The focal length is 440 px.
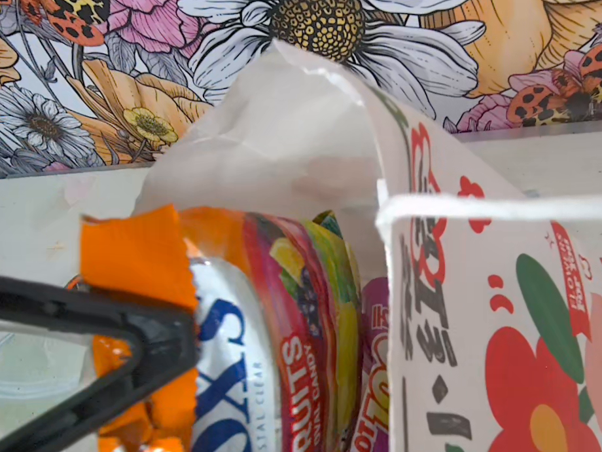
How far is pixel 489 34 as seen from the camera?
16.58 inches

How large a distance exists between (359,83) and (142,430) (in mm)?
101

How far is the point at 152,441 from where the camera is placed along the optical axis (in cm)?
11.7

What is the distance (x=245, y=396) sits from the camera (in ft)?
0.42

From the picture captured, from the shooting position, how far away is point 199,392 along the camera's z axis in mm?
128

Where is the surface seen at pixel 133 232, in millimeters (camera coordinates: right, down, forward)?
(-43, 3, 129)

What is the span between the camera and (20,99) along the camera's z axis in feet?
2.27

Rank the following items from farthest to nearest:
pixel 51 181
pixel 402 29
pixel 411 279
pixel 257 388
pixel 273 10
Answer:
pixel 51 181 → pixel 273 10 → pixel 402 29 → pixel 257 388 → pixel 411 279

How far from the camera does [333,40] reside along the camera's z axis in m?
0.48

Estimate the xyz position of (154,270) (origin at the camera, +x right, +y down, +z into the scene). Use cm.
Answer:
(-3.8, 1.2, 12.9)

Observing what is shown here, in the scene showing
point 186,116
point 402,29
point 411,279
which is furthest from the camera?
point 186,116

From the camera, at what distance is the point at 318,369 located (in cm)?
14.0

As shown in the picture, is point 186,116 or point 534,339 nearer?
point 534,339

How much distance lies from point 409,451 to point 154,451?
6.8 cm

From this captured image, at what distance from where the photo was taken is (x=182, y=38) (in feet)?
1.75

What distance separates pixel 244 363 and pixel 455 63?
415 mm

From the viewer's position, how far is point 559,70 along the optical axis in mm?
425

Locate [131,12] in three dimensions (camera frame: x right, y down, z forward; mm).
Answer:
(-162, -195, 528)

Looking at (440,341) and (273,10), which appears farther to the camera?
(273,10)

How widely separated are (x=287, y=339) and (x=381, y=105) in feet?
0.22

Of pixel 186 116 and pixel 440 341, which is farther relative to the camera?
pixel 186 116

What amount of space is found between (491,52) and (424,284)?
0.41m

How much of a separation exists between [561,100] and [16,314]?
0.50 m
